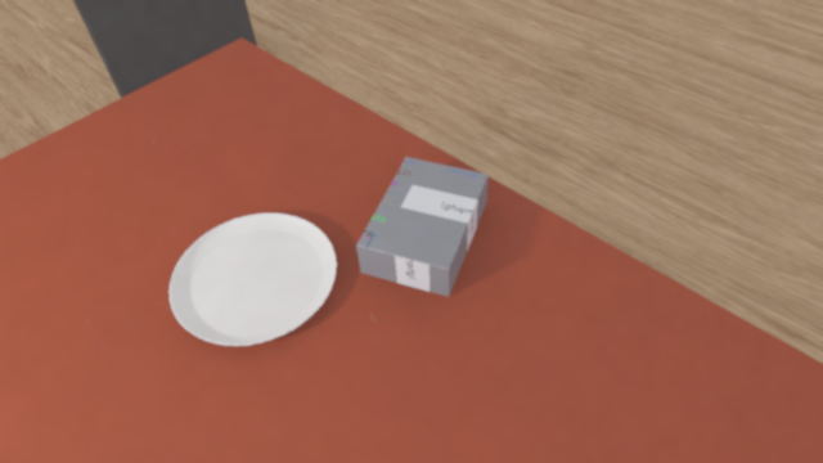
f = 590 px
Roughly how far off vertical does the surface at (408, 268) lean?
0°
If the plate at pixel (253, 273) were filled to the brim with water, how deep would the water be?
0.9 cm
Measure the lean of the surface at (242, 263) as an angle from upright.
90°
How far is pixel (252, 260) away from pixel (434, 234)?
17.8 cm
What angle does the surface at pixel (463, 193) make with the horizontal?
0°
